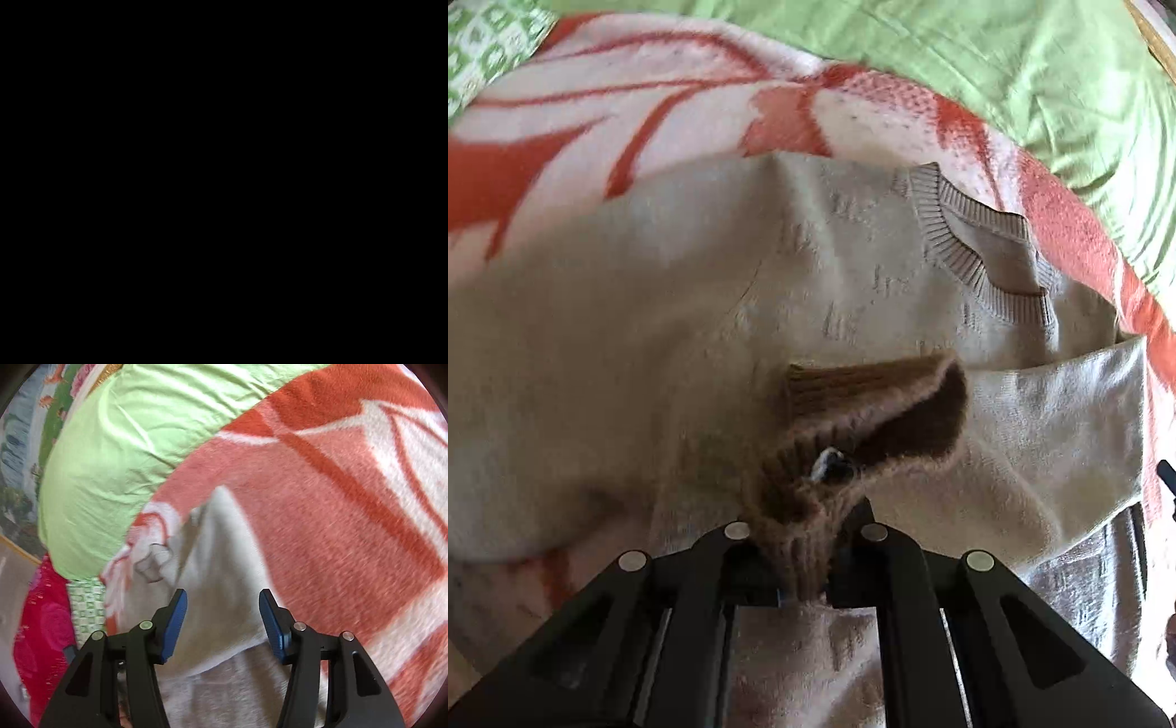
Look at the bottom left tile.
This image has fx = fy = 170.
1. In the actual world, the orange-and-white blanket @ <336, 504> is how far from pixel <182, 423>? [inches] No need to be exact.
11 in
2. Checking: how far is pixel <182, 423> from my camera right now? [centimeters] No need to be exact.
25 cm
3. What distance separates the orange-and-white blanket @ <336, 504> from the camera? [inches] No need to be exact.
5 in
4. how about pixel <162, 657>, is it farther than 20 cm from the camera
No
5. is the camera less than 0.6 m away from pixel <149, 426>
Yes
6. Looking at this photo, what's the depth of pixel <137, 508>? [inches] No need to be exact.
15 in
